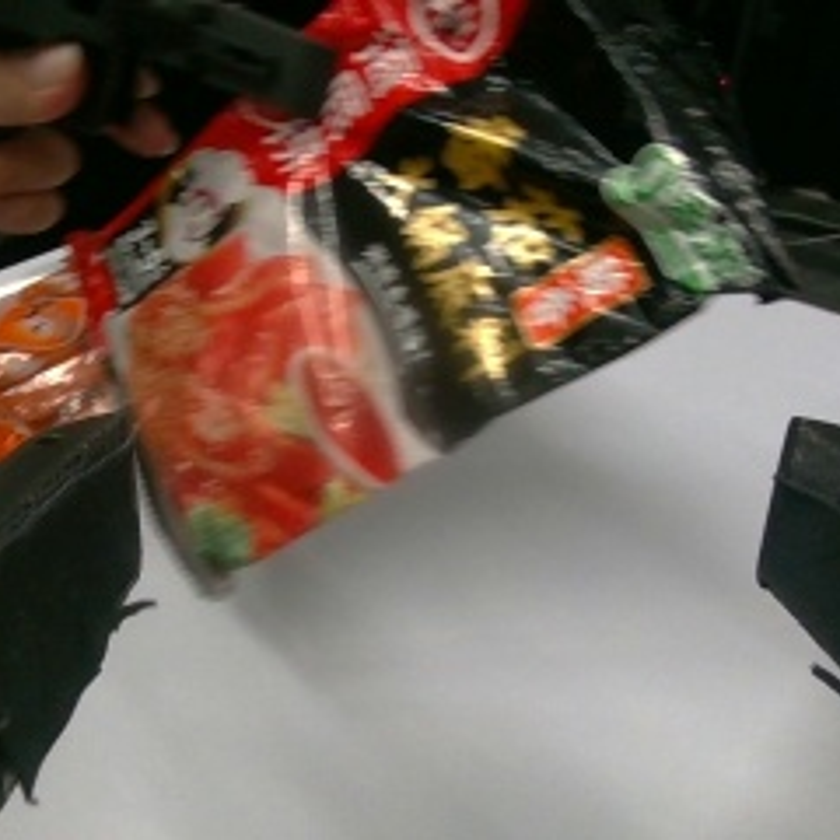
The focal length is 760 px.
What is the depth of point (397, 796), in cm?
24.5
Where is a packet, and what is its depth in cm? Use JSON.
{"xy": [386, 264], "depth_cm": 21.5}
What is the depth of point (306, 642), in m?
0.295
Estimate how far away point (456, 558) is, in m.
0.323
